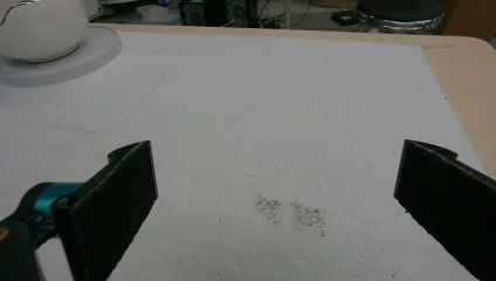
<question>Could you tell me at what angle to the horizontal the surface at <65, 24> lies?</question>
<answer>Approx. 76°.</answer>
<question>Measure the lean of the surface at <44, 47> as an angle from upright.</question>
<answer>Approx. 27°.</answer>
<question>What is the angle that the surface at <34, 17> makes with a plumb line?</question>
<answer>Approx. 2°.</answer>
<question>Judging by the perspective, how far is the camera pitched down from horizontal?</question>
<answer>Approx. 45°.</answer>
